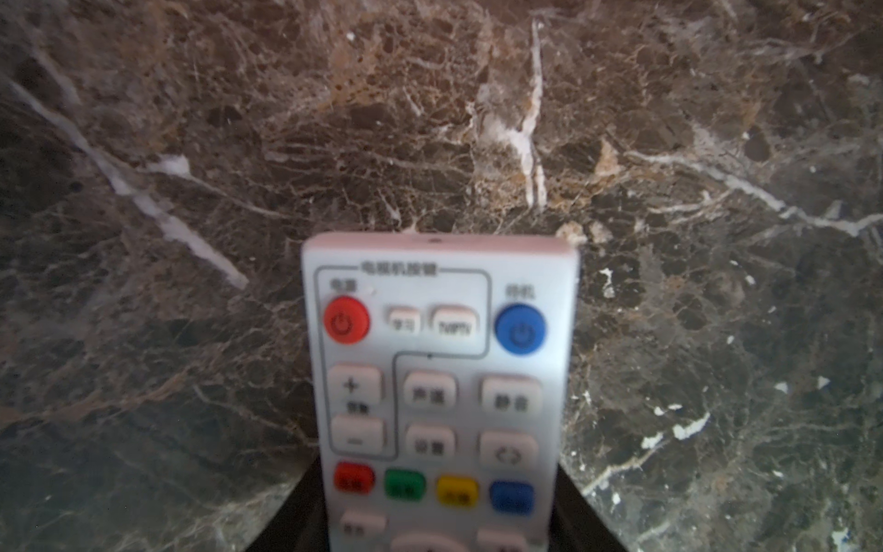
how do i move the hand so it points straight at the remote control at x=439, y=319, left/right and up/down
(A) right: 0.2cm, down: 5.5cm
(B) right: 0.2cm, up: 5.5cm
(B)
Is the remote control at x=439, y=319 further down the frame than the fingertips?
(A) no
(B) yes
(A)
